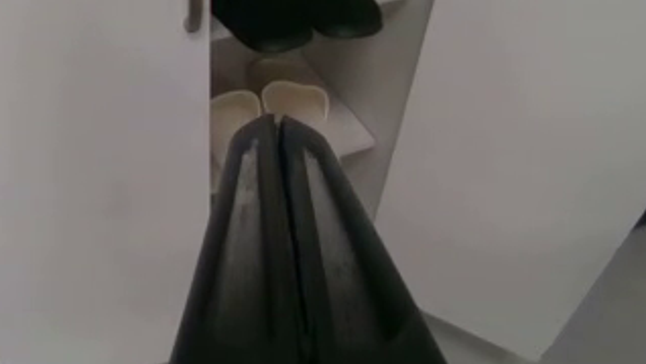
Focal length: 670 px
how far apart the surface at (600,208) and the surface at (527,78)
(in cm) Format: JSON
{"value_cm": 15.4}

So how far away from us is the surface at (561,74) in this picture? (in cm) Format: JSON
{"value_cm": 61.7}

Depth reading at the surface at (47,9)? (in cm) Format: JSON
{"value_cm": 41.3}

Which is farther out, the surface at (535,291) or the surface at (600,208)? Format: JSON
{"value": "surface at (535,291)"}

